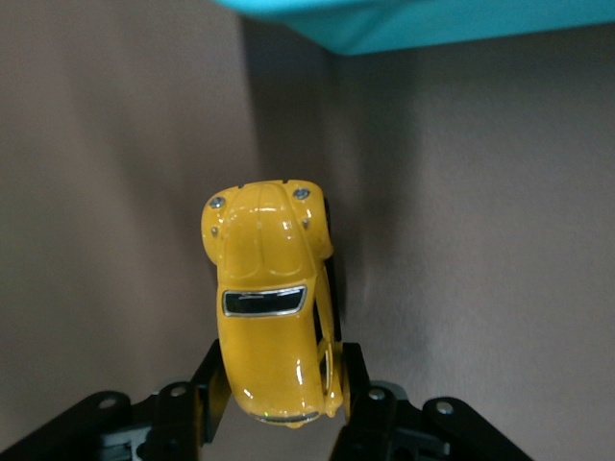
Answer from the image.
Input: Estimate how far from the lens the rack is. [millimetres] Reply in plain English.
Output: I can't find the rack in this picture.
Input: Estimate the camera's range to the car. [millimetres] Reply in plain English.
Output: The car sits 123 millimetres from the camera.
